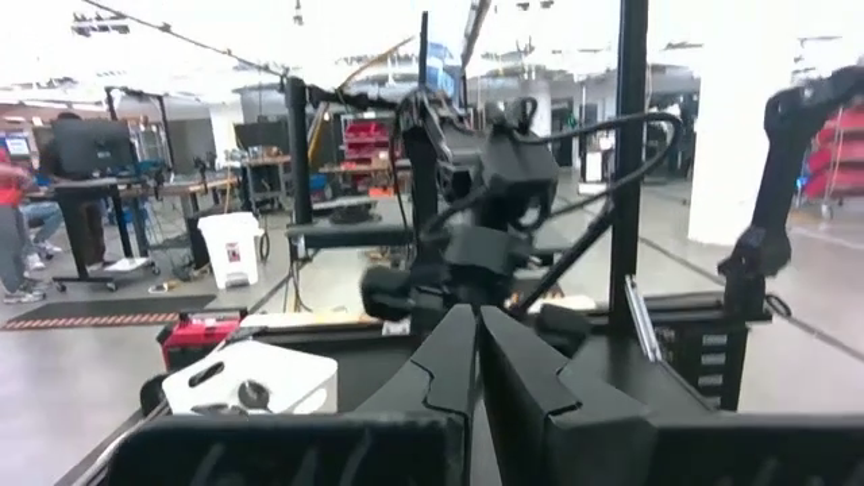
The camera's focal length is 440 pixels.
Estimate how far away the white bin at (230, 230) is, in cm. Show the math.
Physical span ≈ 58.5 cm
Edges: (228, 214), (238, 284)
Span in the image = √((238 - 228)² + (284 - 214)²) = 71 px
Depth = focal length × physical span / span in the image = 440 × 58.5 / 71 = 362.5 cm
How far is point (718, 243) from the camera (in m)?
4.018
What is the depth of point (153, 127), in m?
4.675
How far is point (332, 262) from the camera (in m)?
4.130
